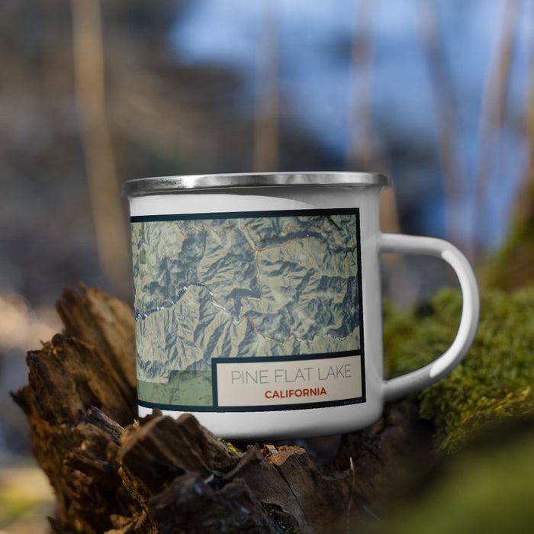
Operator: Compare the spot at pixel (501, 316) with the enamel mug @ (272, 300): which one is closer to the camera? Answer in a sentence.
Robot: The closer one is the enamel mug @ (272, 300).
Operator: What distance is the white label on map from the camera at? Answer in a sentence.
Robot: It's roughly 27.8 centimetres from the lens.
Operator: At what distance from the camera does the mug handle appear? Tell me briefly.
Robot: Approximately 30.0 centimetres.
